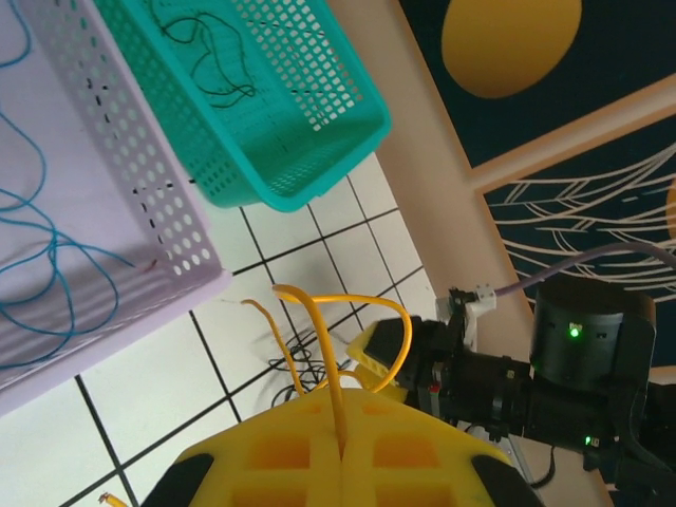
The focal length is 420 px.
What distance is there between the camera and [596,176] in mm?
546

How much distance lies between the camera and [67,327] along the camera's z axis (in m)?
0.299

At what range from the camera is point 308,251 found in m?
0.498

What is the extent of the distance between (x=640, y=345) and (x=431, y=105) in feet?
1.625

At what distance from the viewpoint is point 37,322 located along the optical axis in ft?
0.941

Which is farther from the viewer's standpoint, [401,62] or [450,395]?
[401,62]

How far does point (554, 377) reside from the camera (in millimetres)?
279

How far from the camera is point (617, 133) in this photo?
0.520 metres

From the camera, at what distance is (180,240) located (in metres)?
0.332

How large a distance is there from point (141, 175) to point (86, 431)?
192 mm

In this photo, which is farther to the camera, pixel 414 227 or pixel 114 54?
pixel 414 227

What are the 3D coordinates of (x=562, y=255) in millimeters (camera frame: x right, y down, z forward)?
(326, -1, 597)

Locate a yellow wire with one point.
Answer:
(327,349)

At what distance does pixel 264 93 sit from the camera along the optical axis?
1.693ft

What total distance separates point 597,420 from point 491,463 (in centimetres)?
27.2

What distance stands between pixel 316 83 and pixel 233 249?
0.244 metres

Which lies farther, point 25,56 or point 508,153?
point 508,153

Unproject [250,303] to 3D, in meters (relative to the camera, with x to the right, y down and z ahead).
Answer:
(-0.085, 0.048, 0.416)
